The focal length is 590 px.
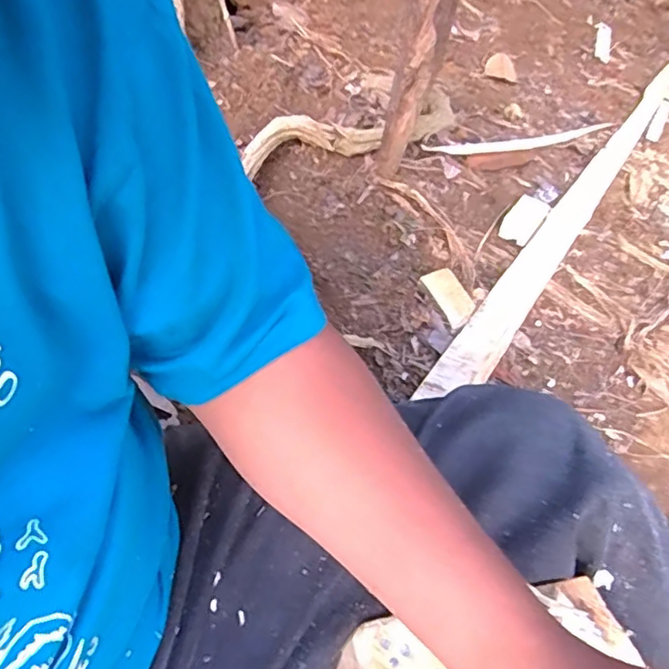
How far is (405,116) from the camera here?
83.7 cm

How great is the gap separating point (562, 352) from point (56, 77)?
2.337ft

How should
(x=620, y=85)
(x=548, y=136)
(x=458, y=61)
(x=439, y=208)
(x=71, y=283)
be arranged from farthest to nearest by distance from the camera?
(x=620, y=85)
(x=458, y=61)
(x=548, y=136)
(x=439, y=208)
(x=71, y=283)

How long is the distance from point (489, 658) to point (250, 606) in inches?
7.21

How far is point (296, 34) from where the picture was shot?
3.409 ft

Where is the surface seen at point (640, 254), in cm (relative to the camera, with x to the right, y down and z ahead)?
(48.5, -12.8, 92.0)

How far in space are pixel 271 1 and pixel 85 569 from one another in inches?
43.27

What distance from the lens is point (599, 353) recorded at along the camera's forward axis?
780 millimetres

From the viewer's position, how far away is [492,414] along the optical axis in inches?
17.41

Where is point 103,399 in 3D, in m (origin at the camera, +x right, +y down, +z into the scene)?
(-0.105, 0.029, 0.276)

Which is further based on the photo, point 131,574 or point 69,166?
point 131,574

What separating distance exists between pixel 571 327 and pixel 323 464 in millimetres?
622

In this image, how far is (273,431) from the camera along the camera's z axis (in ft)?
0.996

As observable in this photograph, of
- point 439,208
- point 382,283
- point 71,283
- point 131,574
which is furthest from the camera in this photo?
point 439,208

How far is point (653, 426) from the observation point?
28.30 inches

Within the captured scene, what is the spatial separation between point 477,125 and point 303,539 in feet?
2.901

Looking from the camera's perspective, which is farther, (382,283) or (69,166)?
(382,283)

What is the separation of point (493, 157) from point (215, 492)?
806 millimetres

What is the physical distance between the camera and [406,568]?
26.2 centimetres

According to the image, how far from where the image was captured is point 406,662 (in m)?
0.342

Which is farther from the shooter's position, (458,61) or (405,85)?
(458,61)

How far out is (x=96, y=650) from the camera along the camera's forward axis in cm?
25.3

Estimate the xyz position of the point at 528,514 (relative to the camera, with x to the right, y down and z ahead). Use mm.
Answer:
(131, 121, 396)
